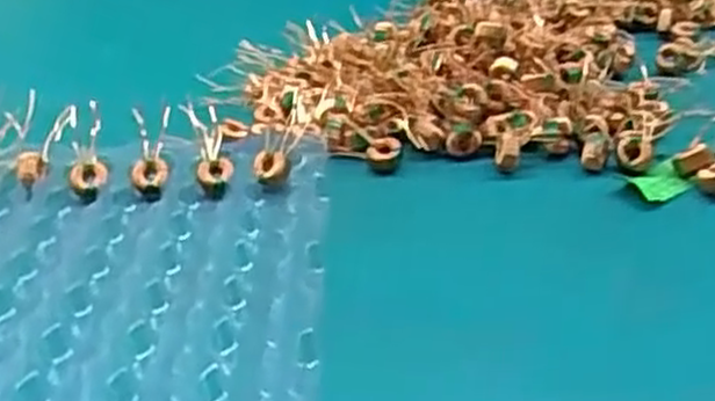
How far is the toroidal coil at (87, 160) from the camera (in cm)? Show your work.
Opposite edges: (96, 102), (75, 195)
Physical size ≈ 5.9 cm
Size in the image = √((96 - 75)² + (195 - 102)²) = 95 px
Focal length ≈ 890 px
Distance from the camera = focal length · physical size / size in the image = 890 · 5.9 / 95 = 55.3 cm
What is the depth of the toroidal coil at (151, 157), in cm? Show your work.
Opposite edges: (163, 109), (162, 192)
Physical size ≈ 5.1 cm
Size in the image = √((163 - 162)² + (192 - 109)²) = 83 px
Distance from the camera = focal length · physical size / size in the image = 890 · 5.1 / 83 = 54.7 cm
